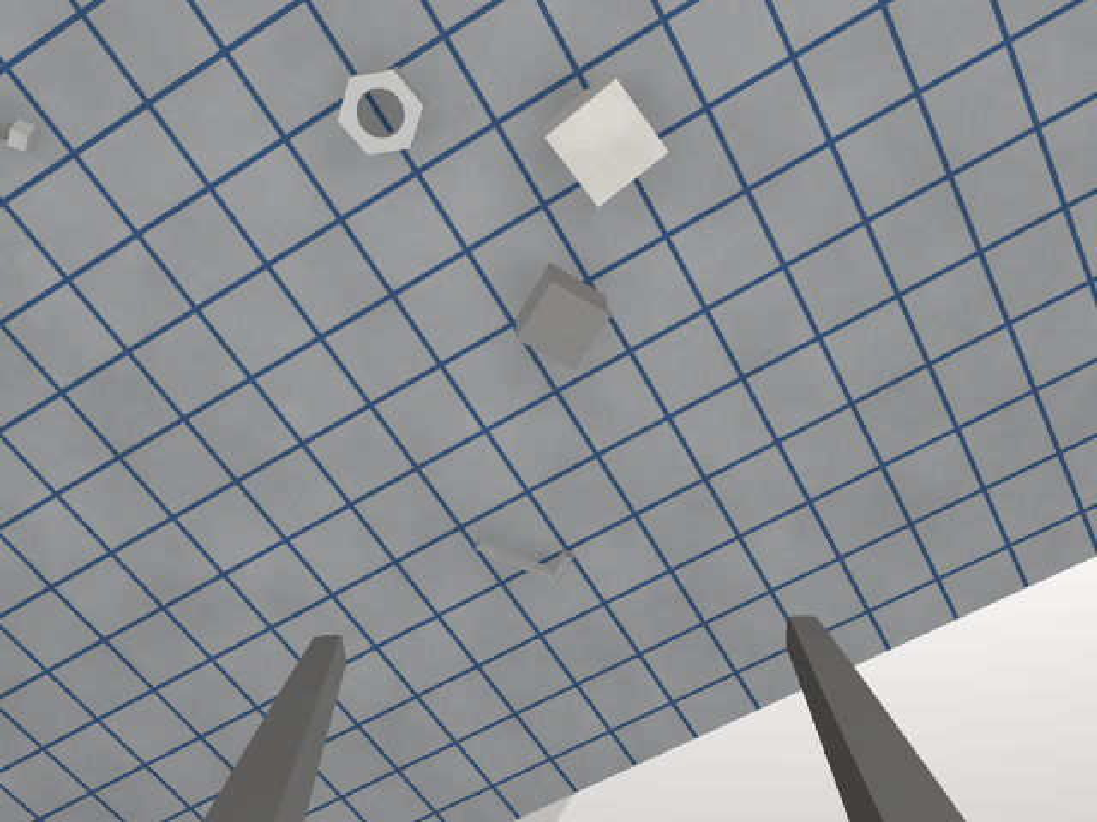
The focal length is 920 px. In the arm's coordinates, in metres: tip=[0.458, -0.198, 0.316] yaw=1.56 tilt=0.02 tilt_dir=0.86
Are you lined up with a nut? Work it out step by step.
Nut: at (359, 122)
Spot straight below the gripper: (533, 215)
Error right in the image: about -0.073 m
Error up in the image: about 0.047 m
Image right, in the arm's axes = (cos(yaw), sin(yaw)) = (cos(1.56), sin(1.56)) = (0.011, 1.000)
Image up, in the arm's axes = (-sin(yaw), cos(yaw)) = (-1.000, 0.011)
Move = error right * image right + error up * image up = -0.073 * (0.011, 1.000) + 0.047 * (-1.000, 0.011) = (-0.048, -0.072) m
Goal = tip + move = (0.458, -0.198) + (-0.048, -0.072) = (0.410, -0.270) m
Distance to move = sqrt((-0.048)^2 + (-0.072)^2) = 0.087 m
Lined up (within 0.02 m)? 0.087 >= 0.02, so no
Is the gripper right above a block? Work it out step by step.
Block: at (563, 317)
Spot straight below the gripper: (533, 215)
Error right in the image: about 0.010 m
Error up in the image: about -0.040 m
Image right, in the arm's axes = (cos(yaw), sin(yaw)) = (cos(1.56), sin(1.56)) = (0.011, 1.000)
Image up, in the arm's axes = (-sin(yaw), cos(yaw)) = (-1.000, 0.011)
Move = error right * image right + error up * image up = 0.010 * (0.011, 1.000) + (-0.040) * (-1.000, 0.011) = (0.040, 0.010) m
Goal = tip + move = (0.458, -0.198) + (0.040, 0.010) = (0.498, -0.188) m
Distance to move = sqrt(0.040^2 + 0.010^2) = 0.041 m
Lined up (within 0.02 m)? 0.041 >= 0.02, so no
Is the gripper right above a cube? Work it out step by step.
Cube: at (604, 139)
Spot straight below the gripper: (533, 215)
Error right in the image: about 0.030 m
Error up in the image: about 0.037 m
Image right, in the arm's axes = (cos(yaw), sin(yaw)) = (cos(1.56), sin(1.56)) = (0.011, 1.000)
Image up, in the arm's axes = (-sin(yaw), cos(yaw)) = (-1.000, 0.011)
Move = error right * image right + error up * image up = 0.030 * (0.011, 1.000) + 0.037 * (-1.000, 0.011) = (-0.037, 0.030) m
Goal = tip + move = (0.458, -0.198) + (-0.037, 0.030) = (0.421, -0.168) m
Distance to move = sqrt((-0.037)^2 + 0.030^2) = 0.048 m
Lined up (within 0.02 m)? 0.048 >= 0.02, so no
